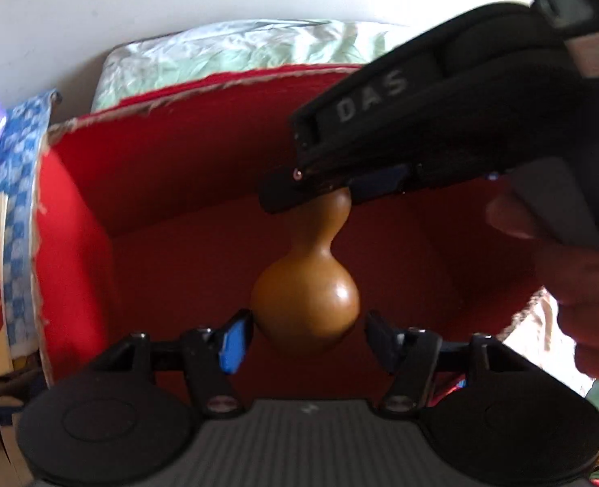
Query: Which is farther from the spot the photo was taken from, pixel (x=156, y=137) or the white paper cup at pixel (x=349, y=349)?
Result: no white paper cup in this image
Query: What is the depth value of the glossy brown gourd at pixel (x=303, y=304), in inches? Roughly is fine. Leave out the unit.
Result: 5
